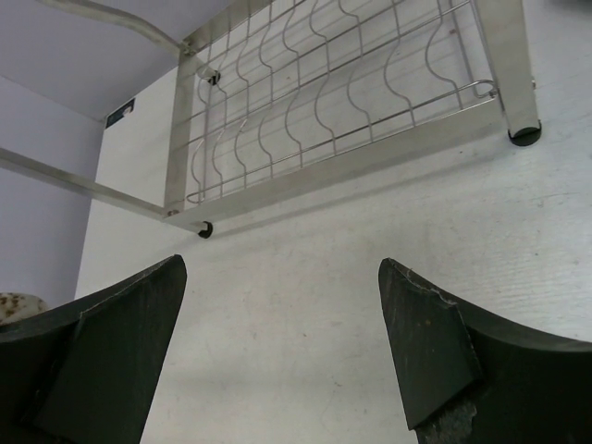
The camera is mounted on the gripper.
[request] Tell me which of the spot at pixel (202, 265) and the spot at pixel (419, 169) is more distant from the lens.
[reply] The spot at pixel (202, 265).
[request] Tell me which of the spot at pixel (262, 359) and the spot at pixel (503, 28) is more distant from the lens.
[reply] The spot at pixel (262, 359).
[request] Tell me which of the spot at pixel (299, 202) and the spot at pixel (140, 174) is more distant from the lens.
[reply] The spot at pixel (140, 174).
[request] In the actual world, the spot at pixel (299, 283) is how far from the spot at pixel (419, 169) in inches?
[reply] 6.5in.
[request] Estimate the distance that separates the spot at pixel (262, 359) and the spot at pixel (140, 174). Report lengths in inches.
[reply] 16.9in.
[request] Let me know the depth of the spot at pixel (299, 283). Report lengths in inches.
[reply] 15.1in.
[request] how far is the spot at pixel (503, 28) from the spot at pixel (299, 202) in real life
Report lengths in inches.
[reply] 10.2in.
